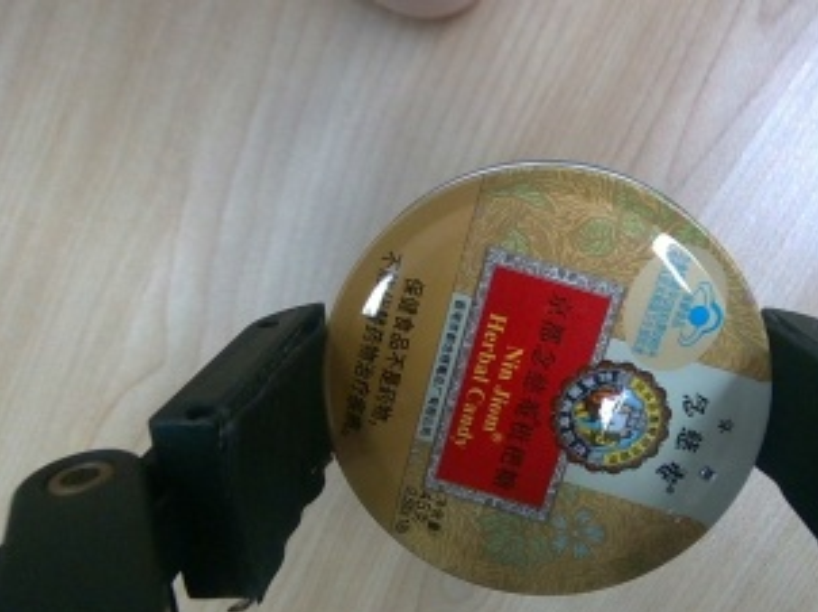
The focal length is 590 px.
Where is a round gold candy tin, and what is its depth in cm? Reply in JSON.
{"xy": [551, 372], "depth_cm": 8.6}
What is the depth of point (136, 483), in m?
0.062
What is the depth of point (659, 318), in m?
0.084
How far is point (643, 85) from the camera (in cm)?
16.3
